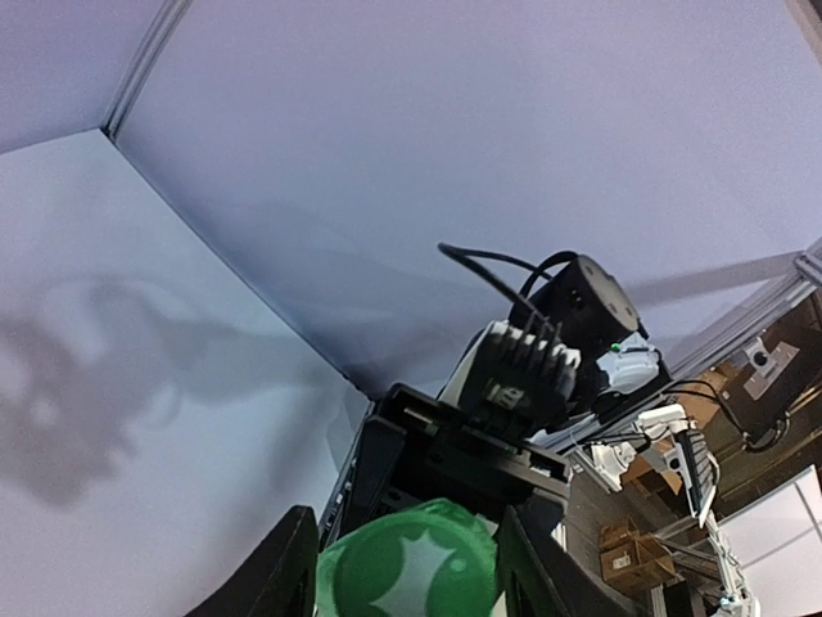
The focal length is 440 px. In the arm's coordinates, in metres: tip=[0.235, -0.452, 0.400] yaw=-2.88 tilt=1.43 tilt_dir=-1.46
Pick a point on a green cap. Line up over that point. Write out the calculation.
Green cap: at (424, 559)
Where the gripper would land: (89, 602)
Offset right in the image: about 0.020 m
Offset up in the image: about 0.001 m
Image right, in the arm's axes = (cos(yaw), sin(yaw)) = (cos(-2.88), sin(-2.88)) = (-0.966, -0.259)
Image up, in the arm's axes = (-sin(yaw), cos(yaw)) = (0.259, -0.966)
Move = offset right * image right + offset up * image up = 0.020 * (-0.966, -0.259) + 0.001 * (0.259, -0.966) = (-0.019, -0.006) m
Target = tip + move = (0.235, -0.452) + (-0.019, -0.006) = (0.216, -0.458) m
Distance to move = sqrt((-0.019)^2 + (-0.006)^2) = 0.01992 m
Already lined up (within 0.02 m)? 0.01992 < 0.02, so yes
